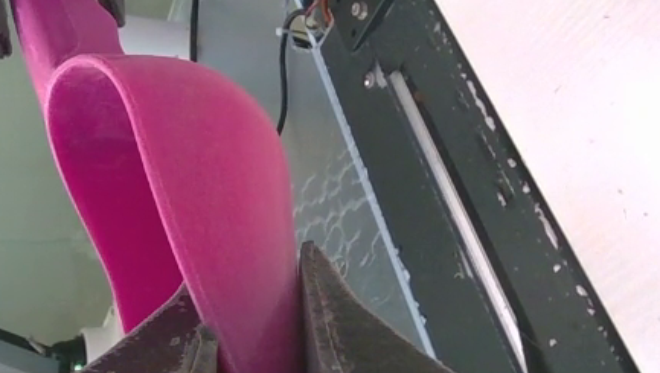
**Question:** Which one is more in the foreground, the surface at (494, 347) or the surface at (619, 239)?
**Answer:** surface at (619, 239)

**Question:** Less than 8 inches from the camera: is that where the surface at (634, 283) is?
**Answer:** No.

**Question:** From where the camera stands, is the surface at (29, 323) or the surface at (555, 197) closer?
**Answer:** surface at (555, 197)

**Question:** Can you estimate how far the surface at (162, 139) is from the surface at (447, 171)? Give it in inches. Round it.
**Answer:** 13

**Question:** Distance of the surface at (162, 139) from the lens? Give it in inches. Round it.
**Answer:** 4

**Question:** need distance the surface at (555, 197) to the surface at (494, 347)
Give it in inches. Round it.
**Answer:** 4

